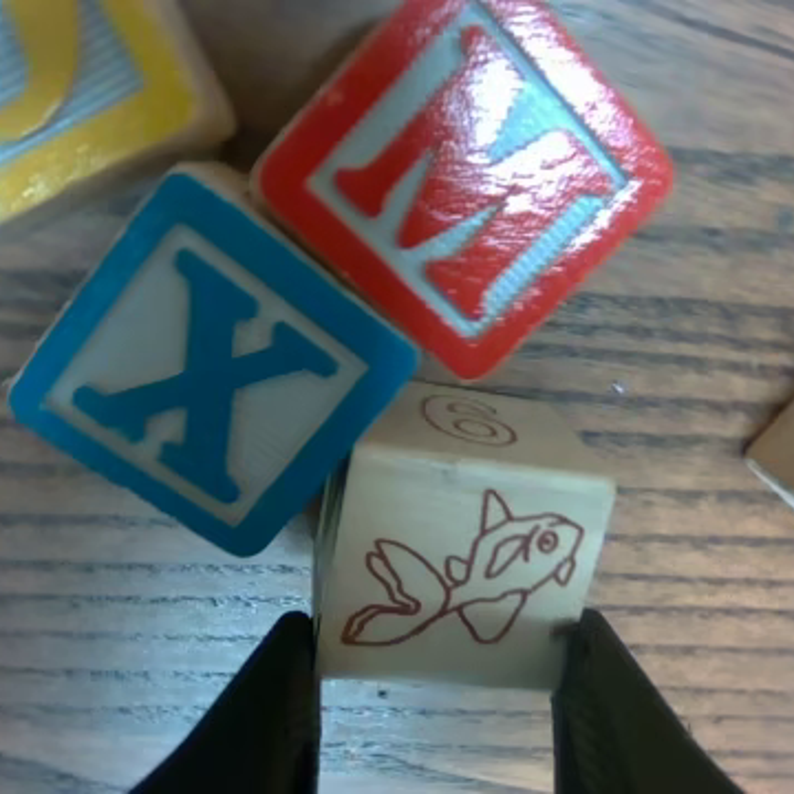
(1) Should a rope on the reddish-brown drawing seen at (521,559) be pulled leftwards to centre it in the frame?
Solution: yes
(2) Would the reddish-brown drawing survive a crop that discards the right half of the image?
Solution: no
